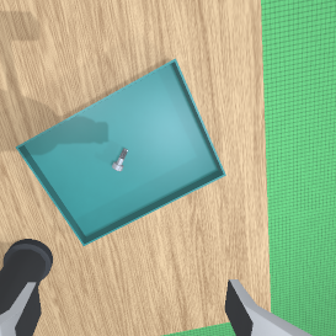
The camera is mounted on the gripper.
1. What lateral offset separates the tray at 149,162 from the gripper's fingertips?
That's 3.6 centimetres right.
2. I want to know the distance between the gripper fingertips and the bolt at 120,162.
I estimate 30.3 centimetres.
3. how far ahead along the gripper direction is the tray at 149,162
Approx. 31.8 centimetres.
